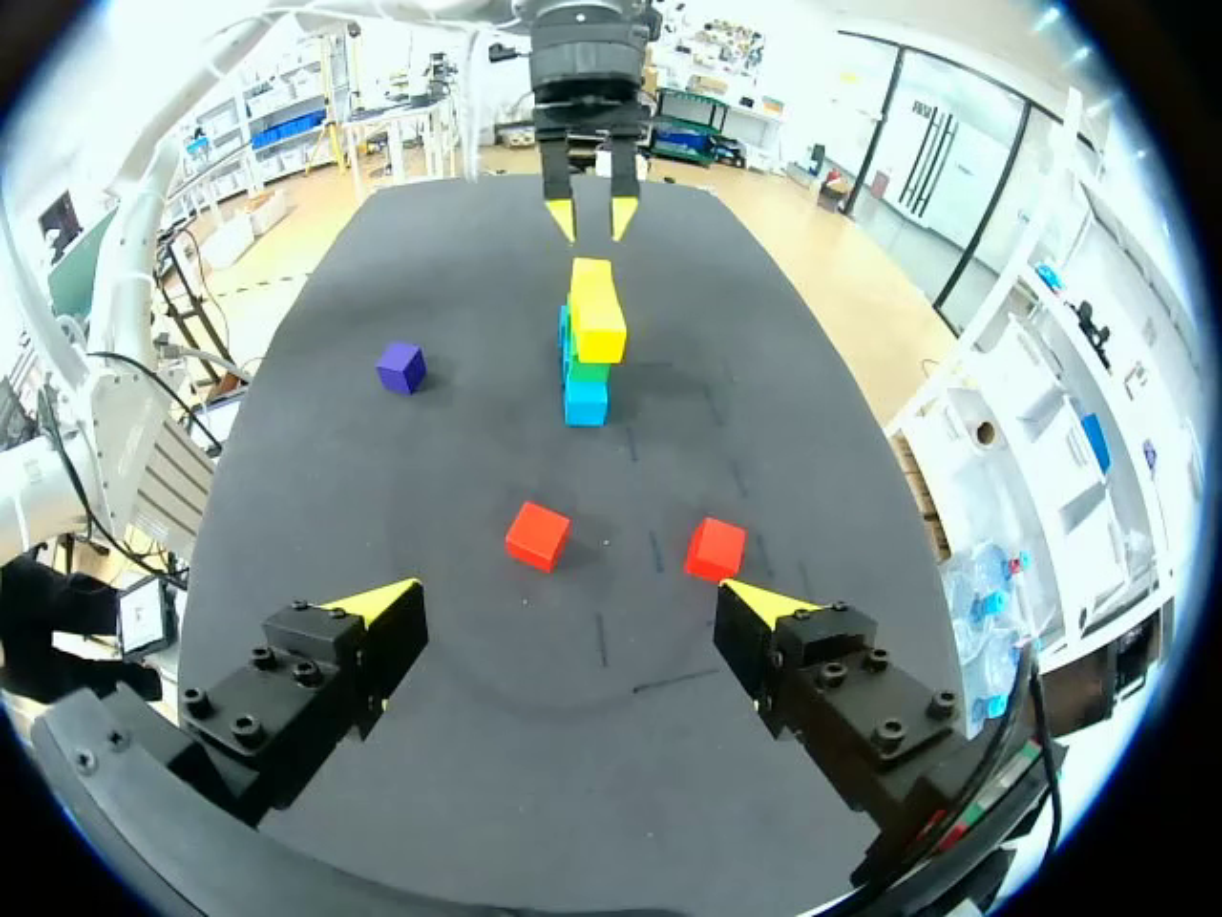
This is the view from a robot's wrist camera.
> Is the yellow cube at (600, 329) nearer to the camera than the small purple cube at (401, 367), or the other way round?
the yellow cube
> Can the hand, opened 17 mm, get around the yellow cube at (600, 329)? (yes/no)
no
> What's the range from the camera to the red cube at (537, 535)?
237 mm
